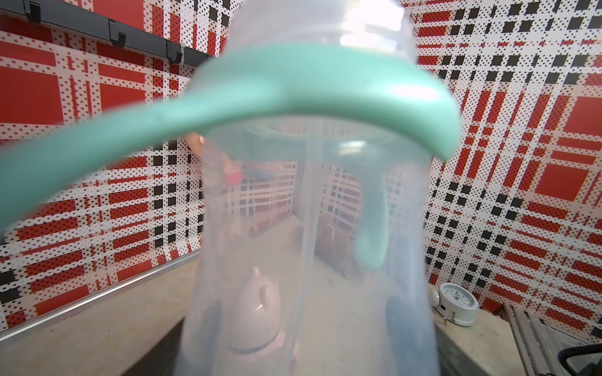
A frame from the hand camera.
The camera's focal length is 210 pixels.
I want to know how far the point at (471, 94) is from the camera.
Roughly 55.8cm.
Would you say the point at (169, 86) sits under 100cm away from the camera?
yes
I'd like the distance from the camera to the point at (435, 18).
It's roughly 58.0cm from the lens.
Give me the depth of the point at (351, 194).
Roughly 9.7cm.
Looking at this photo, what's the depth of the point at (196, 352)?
7.0cm.
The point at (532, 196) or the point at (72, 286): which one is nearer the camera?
That would be the point at (72, 286).
